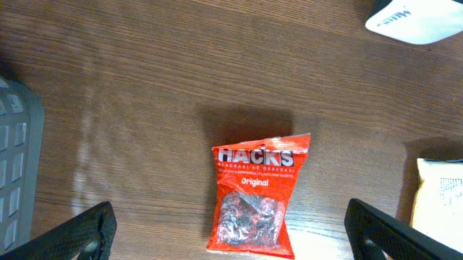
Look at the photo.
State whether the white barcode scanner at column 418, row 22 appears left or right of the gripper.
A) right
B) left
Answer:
A
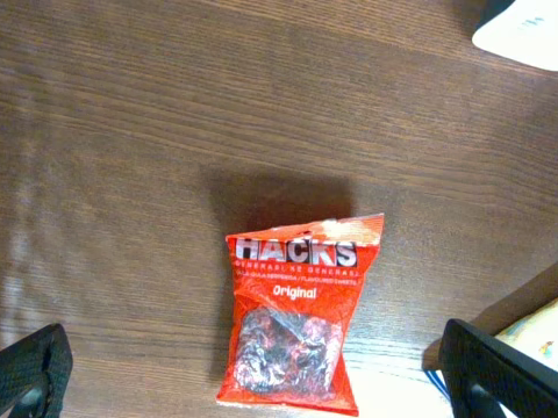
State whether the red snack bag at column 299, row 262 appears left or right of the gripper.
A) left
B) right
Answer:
B
